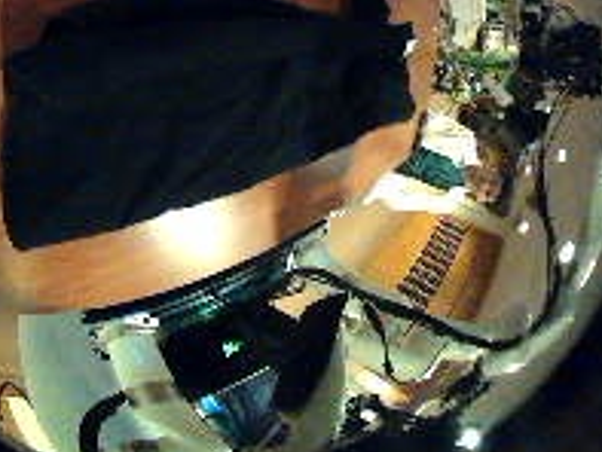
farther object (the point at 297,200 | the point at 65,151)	The point at 297,200
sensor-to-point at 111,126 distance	0.121 metres
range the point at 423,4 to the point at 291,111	0.560 metres
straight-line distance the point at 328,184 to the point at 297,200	0.078 metres
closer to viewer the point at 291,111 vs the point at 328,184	The point at 291,111
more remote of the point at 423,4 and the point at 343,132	The point at 423,4
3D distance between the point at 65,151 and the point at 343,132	0.338 metres
